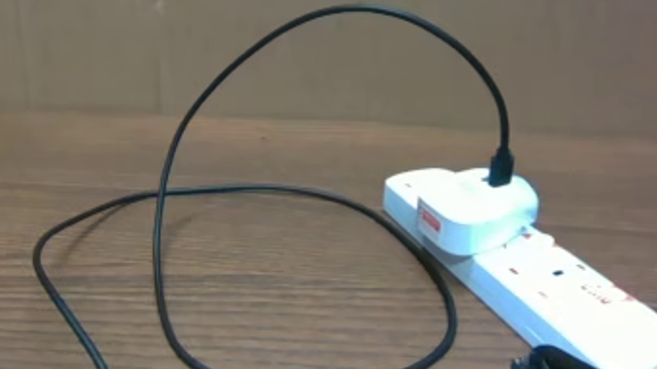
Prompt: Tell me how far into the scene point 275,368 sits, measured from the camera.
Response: 34.2 cm

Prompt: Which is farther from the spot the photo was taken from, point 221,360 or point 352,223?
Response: Point 352,223

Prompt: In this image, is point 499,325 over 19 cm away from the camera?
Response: Yes

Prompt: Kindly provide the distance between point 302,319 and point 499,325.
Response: 11.3 cm

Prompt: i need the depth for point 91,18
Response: 58.8 cm

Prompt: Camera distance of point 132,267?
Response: 40.5 cm

